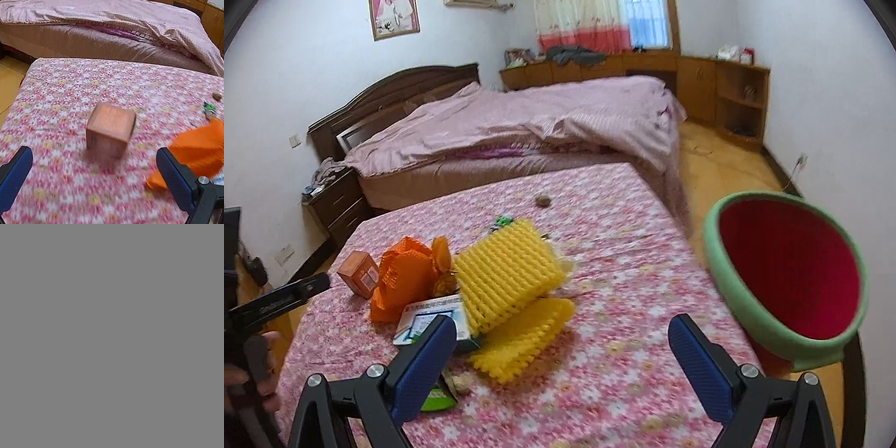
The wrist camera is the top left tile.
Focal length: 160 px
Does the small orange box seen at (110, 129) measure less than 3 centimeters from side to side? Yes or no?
no
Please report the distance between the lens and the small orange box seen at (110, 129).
I'd estimate 16.2 centimeters.
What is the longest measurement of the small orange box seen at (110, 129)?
Roughly 6.8 centimeters.
